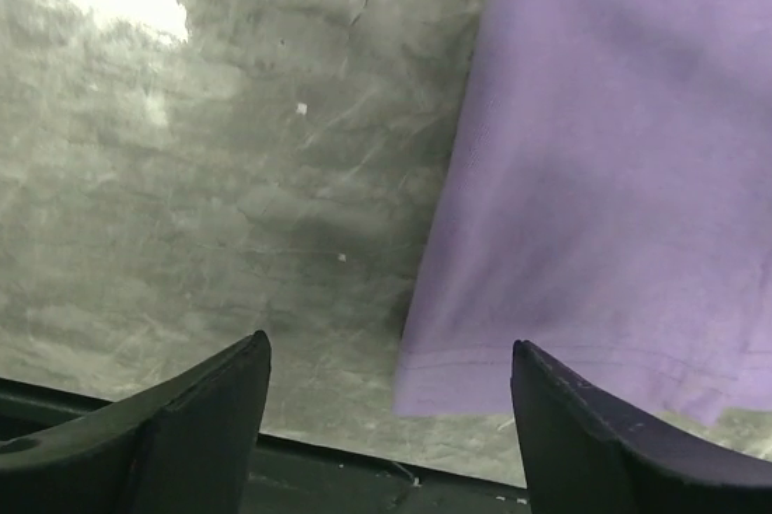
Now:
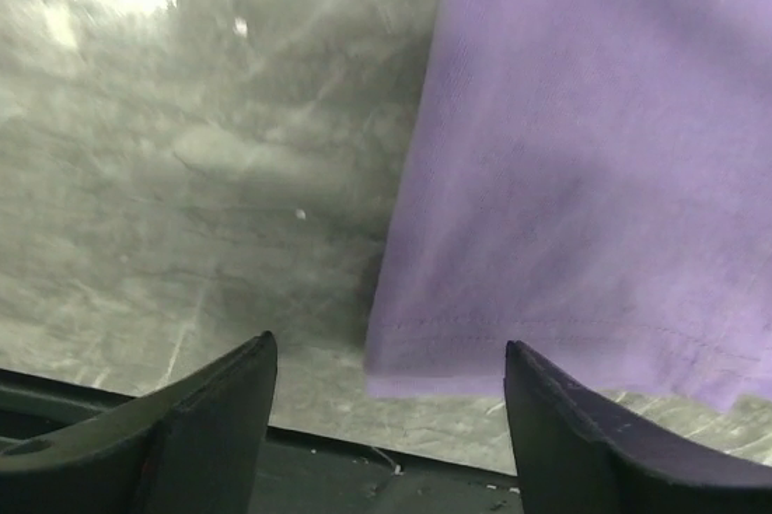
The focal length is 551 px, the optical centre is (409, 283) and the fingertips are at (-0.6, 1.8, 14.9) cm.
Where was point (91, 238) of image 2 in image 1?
[162, 279]
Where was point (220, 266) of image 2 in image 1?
[270, 302]
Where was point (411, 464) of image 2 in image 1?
[428, 477]
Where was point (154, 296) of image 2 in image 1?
[211, 328]
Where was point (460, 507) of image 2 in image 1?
out of view
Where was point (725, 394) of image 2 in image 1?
[709, 409]
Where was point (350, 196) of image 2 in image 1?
[385, 242]
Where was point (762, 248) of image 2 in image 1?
[736, 282]
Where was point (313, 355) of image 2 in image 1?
[345, 378]
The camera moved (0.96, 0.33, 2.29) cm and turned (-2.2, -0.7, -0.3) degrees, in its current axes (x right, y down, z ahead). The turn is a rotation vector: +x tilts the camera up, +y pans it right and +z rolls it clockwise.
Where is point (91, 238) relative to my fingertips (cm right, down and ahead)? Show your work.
Same point in image 1: (162, 279)
Lens distortion: small
Corrected for the turn = (162, 279) rotated by (2.2, 0.7, 0.3) degrees = (170, 257)
Shift in x = 170 - 91 = 79 px
Pixels from centre = 170 - 409 = -239 px
Depth = (focal length · move right - pixels from centre · move ahead) / shift = (551 · 0.96 - (-239) · 2.29) / 79 = (528.96 - (-547.31)) / 79 = 1076.27 / 79 = 13.6 cm
Right of the camera = (x - centre x) · depth / focal length = (91 - 409) · 13.6 / 551 = -7.8 cm
Down from the camera = (y - centre y) · depth / focal length = (238 - 283) · 13.6 / 551 = -1.1 cm
Offset = (right, down, depth) - fingertips = (-7.8, -1.1, 13.6) - (-0.6, 1.8, 14.9) = (-7.2, -2.9, -1.3) cm
Between the fingers? no
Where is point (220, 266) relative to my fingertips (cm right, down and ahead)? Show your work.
Same point in image 1: (270, 302)
Lens distortion: small
Corrected for the turn = (270, 302) rotated by (2.2, 0.7, 0.3) degrees = (277, 280)
Shift in x = 277 - 220 = 57 px
Pixels from centre = 277 - 409 = -132 px
Depth = (focal length · move right - pixels from centre · move ahead) / shift = (551 · 0.96 - (-132) · 2.29) / 57 = (528.96 - (-302.28)) / 57 = 831.24 / 57 = 14.6 cm
Right of the camera = (x - centre x) · depth / focal length = (220 - 409) · 14.6 / 551 = -5.0 cm
Down from the camera = (y - centre y) · depth / focal length = (266 - 283) · 14.6 / 551 = -0.5 cm
Offset = (right, down, depth) - fingertips = (-5.0, -0.5, 14.6) - (-0.6, 1.8, 14.9) = (-4.4, -2.3, -0.3) cm
Between the fingers? maybe
